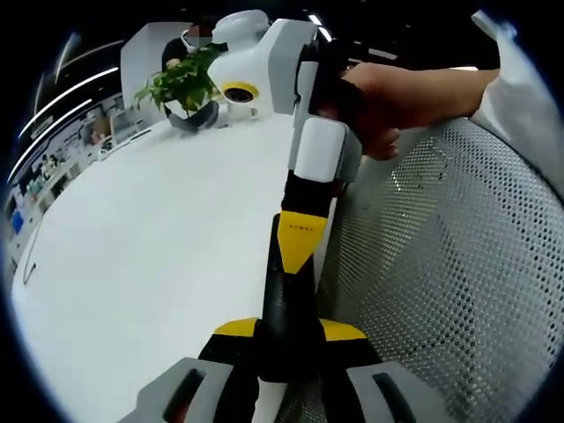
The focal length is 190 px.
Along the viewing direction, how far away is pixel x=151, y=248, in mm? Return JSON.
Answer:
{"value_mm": 169}
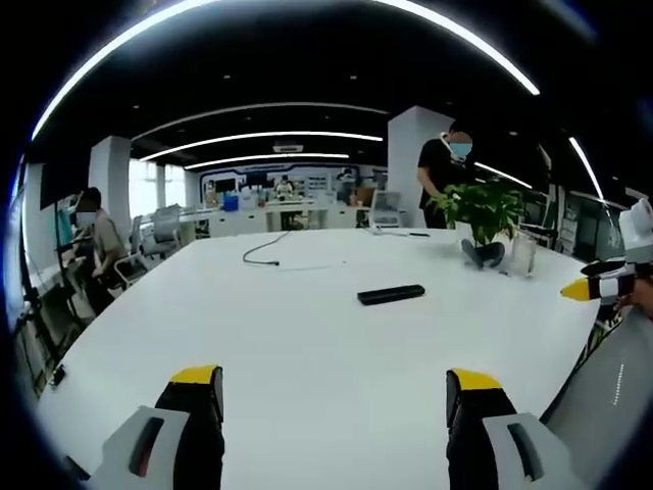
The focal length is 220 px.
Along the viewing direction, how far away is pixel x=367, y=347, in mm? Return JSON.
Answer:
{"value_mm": 286}
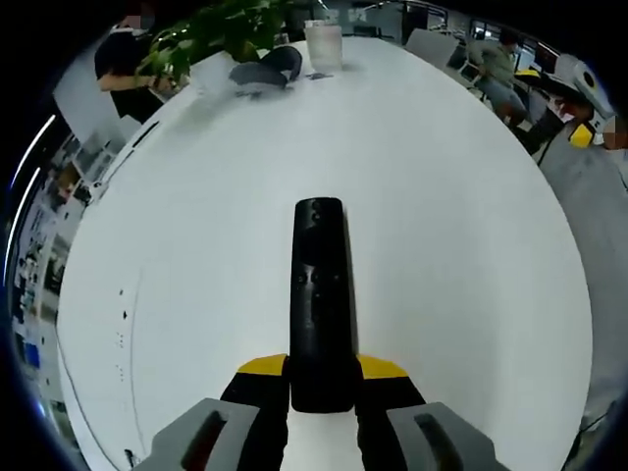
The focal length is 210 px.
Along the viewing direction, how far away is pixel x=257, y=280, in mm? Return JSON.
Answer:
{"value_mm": 154}
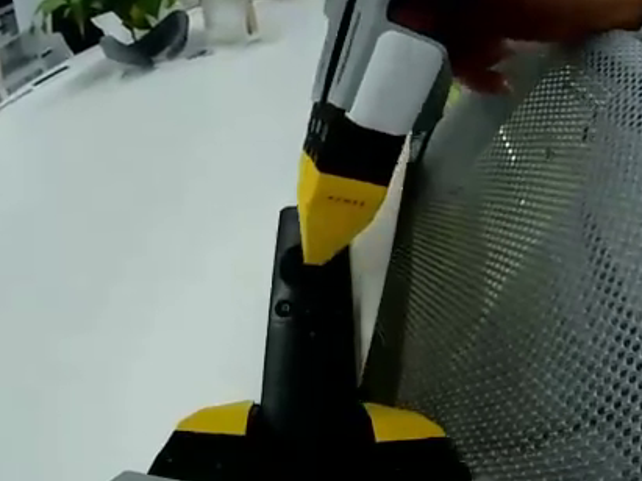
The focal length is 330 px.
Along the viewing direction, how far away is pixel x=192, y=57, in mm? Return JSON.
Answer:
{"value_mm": 482}
